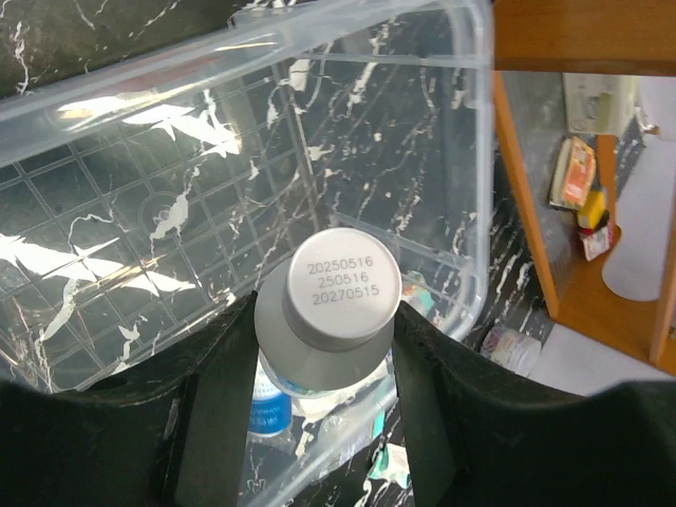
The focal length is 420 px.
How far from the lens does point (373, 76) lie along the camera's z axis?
27.6 cm

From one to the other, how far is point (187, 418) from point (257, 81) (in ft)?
0.656

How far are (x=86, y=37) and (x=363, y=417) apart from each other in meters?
0.206

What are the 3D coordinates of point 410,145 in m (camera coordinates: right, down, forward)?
(0.062, -0.087, 0.323)

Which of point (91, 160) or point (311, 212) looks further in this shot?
point (311, 212)

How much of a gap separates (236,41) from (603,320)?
630 mm

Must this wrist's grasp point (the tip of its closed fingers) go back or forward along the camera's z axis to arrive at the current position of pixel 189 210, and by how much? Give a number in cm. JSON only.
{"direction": "forward", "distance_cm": 7.8}

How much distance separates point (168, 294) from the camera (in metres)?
0.237

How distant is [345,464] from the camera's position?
17.14 inches

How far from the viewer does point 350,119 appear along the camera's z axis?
0.276 metres

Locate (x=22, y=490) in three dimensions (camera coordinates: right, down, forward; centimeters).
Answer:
(-2.9, 2.2, 3.8)

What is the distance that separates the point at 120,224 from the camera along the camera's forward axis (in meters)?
0.207

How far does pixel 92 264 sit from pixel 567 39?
31.1cm

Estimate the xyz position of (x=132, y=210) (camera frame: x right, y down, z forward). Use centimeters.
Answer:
(-10.0, -2.3, 20.8)

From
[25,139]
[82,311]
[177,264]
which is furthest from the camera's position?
[177,264]

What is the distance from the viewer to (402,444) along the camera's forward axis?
1.657 ft

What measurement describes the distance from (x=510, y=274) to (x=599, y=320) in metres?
0.193

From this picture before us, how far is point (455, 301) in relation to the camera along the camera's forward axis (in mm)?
223

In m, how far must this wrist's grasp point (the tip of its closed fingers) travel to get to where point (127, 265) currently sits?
0.125

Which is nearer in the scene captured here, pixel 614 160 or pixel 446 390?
pixel 446 390

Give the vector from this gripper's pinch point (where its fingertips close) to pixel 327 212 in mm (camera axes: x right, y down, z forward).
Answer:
(0, -50, 143)

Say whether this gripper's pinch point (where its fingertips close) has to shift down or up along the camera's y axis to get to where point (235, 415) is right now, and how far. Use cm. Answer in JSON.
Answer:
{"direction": "down", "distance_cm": 2.0}

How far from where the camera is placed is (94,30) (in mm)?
172

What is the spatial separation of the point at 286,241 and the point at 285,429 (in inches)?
5.42

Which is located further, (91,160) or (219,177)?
(219,177)

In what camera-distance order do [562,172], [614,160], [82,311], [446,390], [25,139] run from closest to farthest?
[446,390]
[25,139]
[82,311]
[562,172]
[614,160]

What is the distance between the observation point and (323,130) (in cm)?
26.6
